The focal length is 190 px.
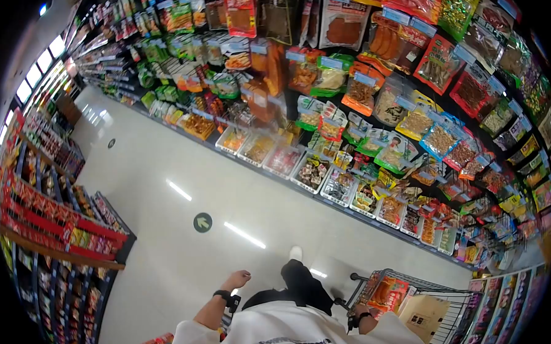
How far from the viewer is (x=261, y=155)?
1621 millimetres

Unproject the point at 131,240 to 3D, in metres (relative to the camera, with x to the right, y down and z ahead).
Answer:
(-1.408, 0.657, 1.357)

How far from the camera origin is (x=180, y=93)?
1.570 m

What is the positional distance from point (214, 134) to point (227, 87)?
62.4 centimetres

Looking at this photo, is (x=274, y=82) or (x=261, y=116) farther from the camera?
(x=261, y=116)

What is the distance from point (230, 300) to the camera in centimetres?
51.7

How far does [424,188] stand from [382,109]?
718 millimetres

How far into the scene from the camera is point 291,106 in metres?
1.017

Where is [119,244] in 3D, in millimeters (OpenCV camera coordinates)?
(-1483, 679, 1239)

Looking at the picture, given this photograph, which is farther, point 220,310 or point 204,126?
point 204,126

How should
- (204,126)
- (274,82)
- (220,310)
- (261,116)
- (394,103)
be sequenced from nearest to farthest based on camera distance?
(220,310), (394,103), (274,82), (261,116), (204,126)

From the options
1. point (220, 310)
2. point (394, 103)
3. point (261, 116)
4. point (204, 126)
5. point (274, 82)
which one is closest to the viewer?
point (220, 310)

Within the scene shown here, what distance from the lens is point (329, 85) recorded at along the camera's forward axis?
31.51 inches

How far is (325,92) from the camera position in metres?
0.854

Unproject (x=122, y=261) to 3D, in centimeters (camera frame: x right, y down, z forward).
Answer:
(-156.2, 89.4, 128.2)

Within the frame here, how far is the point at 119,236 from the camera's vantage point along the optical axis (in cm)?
122.3

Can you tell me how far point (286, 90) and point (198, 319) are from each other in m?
1.040

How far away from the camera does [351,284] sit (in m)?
1.234

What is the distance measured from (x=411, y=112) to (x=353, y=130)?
0.311m

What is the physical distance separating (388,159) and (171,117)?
2091mm

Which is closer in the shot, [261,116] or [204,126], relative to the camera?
[261,116]

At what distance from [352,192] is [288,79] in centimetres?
100.8

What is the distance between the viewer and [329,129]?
102.8 centimetres
